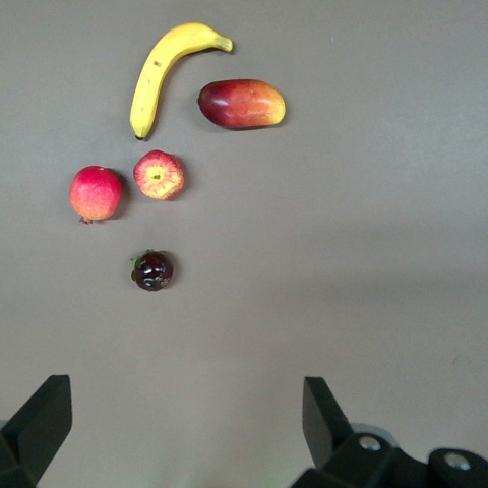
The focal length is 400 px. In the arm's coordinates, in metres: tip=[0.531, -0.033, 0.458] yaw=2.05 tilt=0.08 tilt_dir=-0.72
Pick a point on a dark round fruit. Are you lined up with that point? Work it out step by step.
Dark round fruit: pixel (153, 266)
Spot straight below the gripper: (228, 252)
Error right in the picture ≈ -0.110 m
Error up in the picture ≈ -0.015 m
Picture right, in the arm's axes = (cos(yaw), sin(yaw)) = (cos(2.05), sin(2.05)) = (-0.461, 0.887)
Picture up, in the arm's axes = (-sin(yaw), cos(yaw)) = (-0.887, -0.461)
Move = error right * picture right + error up * picture up = -0.110 * (-0.461, 0.887) + (-0.015) * (-0.887, -0.461) = (0.064, -0.091) m
New position = tip + move = (0.531, -0.033) + (0.064, -0.091) = (0.595, -0.124) m
Length of the move = sqrt(0.064^2 + (-0.091)^2) = 0.111 m
Lined up (within 0.02 m)? 0.111 >= 0.02, so no
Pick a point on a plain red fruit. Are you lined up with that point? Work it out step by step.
Plain red fruit: pixel (97, 188)
Spot straight below the gripper: (228, 252)
Error right in the picture ≈ -0.181 m
Error up in the picture ≈ 0.102 m
Picture right, in the arm's axes = (cos(yaw), sin(yaw)) = (cos(2.05), sin(2.05)) = (-0.461, 0.887)
Picture up, in the arm's axes = (-sin(yaw), cos(yaw)) = (-0.887, -0.461)
Move = error right * picture right + error up * picture up = -0.181 * (-0.461, 0.887) + 0.102 * (-0.887, -0.461) = (-0.007, -0.208) m
New position = tip + move = (0.531, -0.033) + (-0.007, -0.208) = (0.524, -0.241) m
Length of the move = sqrt((-0.007)^2 + (-0.208)^2) = 0.208 m
Lined up (within 0.02 m)? 0.208 >= 0.02, so no
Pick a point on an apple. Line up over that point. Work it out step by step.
Apple: pixel (160, 173)
Spot straight below the gripper: (228, 252)
Error right in the picture ≈ -0.090 m
Error up in the picture ≈ 0.121 m
Picture right, in the arm's axes = (cos(yaw), sin(yaw)) = (cos(2.05), sin(2.05)) = (-0.461, 0.887)
Picture up, in the arm's axes = (-sin(yaw), cos(yaw)) = (-0.887, -0.461)
Move = error right * picture right + error up * picture up = -0.090 * (-0.461, 0.887) + 0.121 * (-0.887, -0.461) = (-0.066, -0.136) m
New position = tip + move = (0.531, -0.033) + (-0.066, -0.136) = (0.465, -0.169) m
Length of the move = sqrt((-0.066)^2 + (-0.136)^2) = 0.151 m
Already lined up (within 0.02 m)? 0.151 >= 0.02, so no
